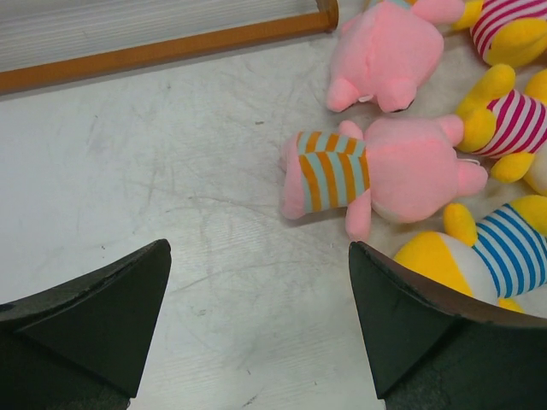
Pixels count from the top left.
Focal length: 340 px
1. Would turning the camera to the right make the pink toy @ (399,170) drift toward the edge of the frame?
No.
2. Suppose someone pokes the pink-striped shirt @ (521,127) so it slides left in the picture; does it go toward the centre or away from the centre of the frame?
Toward the centre.
